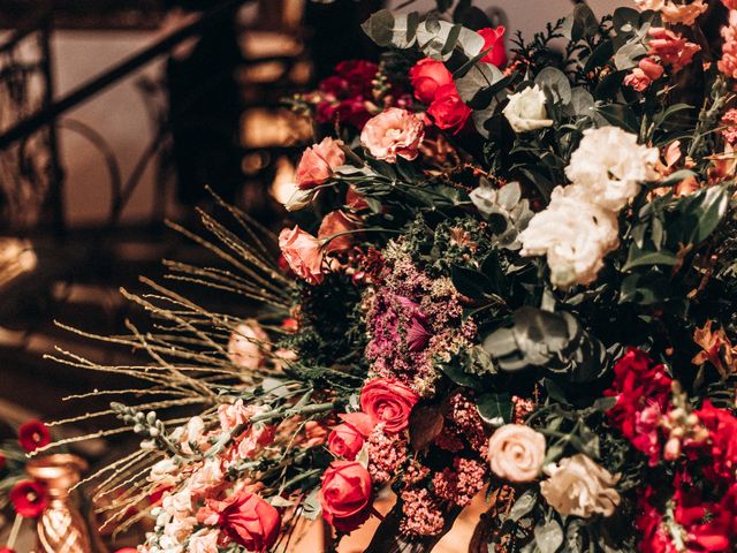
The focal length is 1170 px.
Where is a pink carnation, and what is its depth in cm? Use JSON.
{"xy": [393, 135], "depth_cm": 115.3}
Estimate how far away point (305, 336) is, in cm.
121.0
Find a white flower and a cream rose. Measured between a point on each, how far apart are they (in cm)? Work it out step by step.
White flower: at (571, 236), depth ~ 92.7 cm
Cream rose: at (580, 487), depth ~ 93.5 cm
Difference in the image plane ~ 20.1 cm
Depth difference = 93.5 - 92.7 = 0.8 cm
Total distance = sqrt(difference in the image plane**2 + depth difference**2) = sqrt(20.1**2 + 0.8**2) = 20.1 cm
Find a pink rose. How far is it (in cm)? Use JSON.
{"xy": [346, 494], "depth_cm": 103.7}
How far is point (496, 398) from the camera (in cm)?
102.3
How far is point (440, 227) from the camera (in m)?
1.086
